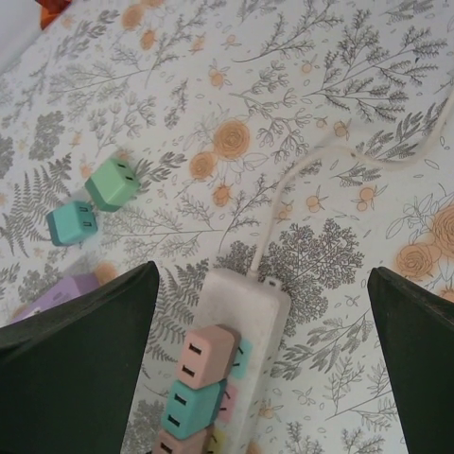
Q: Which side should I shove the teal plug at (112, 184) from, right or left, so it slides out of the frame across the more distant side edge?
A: left
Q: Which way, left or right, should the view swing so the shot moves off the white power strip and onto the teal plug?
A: left
